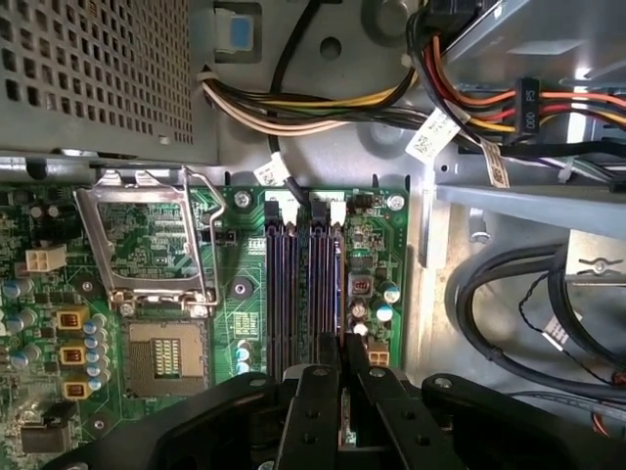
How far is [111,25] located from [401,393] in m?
0.12

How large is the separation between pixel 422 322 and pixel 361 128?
0.11 m

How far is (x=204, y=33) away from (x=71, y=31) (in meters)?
0.10

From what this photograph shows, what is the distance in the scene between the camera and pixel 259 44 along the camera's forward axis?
179mm

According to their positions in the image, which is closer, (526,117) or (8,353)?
(526,117)

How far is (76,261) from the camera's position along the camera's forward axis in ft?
0.61

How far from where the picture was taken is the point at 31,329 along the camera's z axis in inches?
7.55

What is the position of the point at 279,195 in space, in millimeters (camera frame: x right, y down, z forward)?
(-16, -21, 180)

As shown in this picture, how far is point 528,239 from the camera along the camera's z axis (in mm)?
200

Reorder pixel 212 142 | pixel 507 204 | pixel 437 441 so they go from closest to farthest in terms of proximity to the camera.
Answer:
pixel 437 441 < pixel 507 204 < pixel 212 142

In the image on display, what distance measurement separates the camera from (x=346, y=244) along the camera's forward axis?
18.2cm

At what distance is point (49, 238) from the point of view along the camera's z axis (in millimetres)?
179

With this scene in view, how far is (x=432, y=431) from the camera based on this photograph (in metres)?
0.08

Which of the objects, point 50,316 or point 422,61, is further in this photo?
point 50,316

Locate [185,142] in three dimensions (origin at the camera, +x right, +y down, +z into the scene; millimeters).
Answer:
(-46, -35, 139)

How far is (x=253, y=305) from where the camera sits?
19.1cm

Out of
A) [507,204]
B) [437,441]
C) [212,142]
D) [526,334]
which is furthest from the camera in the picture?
[526,334]

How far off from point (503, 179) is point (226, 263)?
0.13 metres

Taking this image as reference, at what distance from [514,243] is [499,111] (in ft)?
0.25

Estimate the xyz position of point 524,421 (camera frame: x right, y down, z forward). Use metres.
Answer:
(0.048, 0.041, 0.087)

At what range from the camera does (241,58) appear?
180 millimetres

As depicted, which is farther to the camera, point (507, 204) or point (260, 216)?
point (260, 216)

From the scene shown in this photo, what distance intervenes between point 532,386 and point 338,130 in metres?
0.17
